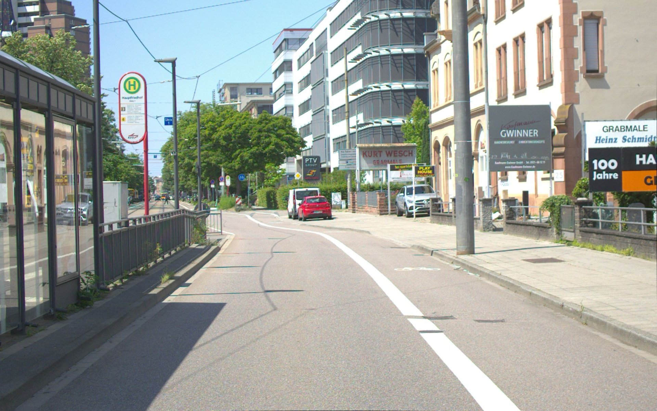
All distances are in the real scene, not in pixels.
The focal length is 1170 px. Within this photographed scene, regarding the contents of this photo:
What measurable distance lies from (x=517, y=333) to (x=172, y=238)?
11906 mm

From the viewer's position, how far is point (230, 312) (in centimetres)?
1513

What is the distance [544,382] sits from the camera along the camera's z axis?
30.9 ft

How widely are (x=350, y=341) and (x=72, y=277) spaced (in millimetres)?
3347

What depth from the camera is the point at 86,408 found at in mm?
8348

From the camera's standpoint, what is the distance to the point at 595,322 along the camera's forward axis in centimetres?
1346

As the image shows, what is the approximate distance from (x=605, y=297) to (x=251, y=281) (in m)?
6.92

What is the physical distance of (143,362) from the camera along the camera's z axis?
34.7ft

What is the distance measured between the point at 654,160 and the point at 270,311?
14095 mm

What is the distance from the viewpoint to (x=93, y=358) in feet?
35.3

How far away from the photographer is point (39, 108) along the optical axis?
1247cm

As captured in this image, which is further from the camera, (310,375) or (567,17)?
(567,17)

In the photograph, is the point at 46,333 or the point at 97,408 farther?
the point at 46,333

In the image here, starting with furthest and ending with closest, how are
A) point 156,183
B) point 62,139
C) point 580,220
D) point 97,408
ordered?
point 580,220
point 156,183
point 62,139
point 97,408

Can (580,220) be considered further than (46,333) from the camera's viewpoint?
Yes

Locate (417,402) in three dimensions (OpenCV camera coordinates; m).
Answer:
(0.67, 1.45, 8.55)

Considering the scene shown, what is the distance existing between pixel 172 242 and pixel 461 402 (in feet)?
51.8

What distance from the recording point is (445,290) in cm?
1814

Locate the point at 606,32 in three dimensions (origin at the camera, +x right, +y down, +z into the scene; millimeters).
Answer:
(9442, -5645, 39491)

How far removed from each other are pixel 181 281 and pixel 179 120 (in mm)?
10729

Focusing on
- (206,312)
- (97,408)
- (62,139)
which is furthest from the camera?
(206,312)

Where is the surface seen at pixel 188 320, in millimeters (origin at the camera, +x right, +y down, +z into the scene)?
(-1650, 1410, 14014)

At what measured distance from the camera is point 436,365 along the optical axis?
10371 mm
